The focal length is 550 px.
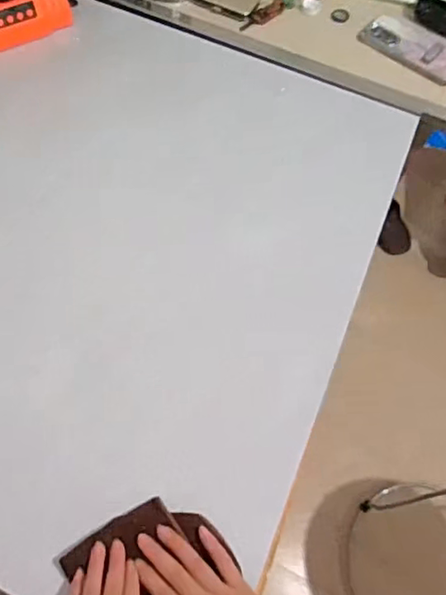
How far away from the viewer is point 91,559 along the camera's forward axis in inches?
20.24

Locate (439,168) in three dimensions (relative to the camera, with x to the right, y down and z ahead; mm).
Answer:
(689, -422, 1853)

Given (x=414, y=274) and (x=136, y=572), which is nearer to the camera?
(x=136, y=572)

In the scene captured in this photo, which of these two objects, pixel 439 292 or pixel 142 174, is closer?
pixel 142 174

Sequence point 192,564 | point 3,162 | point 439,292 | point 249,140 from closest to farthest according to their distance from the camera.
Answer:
point 192,564 < point 3,162 < point 249,140 < point 439,292

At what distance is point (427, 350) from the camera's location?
1.644m

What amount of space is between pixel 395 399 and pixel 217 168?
1068 mm

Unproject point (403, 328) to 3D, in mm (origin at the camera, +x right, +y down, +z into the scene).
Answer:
(507, 84, 1651)

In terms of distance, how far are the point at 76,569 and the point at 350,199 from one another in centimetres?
55.6

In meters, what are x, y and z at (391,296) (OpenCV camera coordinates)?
(0.477, -0.008, 1.651)

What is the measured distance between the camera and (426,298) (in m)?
1.648

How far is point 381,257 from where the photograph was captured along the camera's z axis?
1651 millimetres

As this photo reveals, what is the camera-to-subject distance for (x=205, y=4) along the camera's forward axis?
0.921 meters

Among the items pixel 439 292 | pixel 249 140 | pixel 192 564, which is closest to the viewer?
pixel 192 564

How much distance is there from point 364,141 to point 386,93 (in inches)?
6.31

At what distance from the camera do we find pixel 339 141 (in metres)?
0.799

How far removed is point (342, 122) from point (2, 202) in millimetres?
499

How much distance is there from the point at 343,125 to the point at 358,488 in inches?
32.66

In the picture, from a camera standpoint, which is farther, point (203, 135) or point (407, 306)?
point (407, 306)

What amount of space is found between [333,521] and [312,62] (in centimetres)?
95.4

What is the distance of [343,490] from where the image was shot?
1289mm

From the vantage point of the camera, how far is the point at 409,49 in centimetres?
92.4

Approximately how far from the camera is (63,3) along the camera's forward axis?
831mm
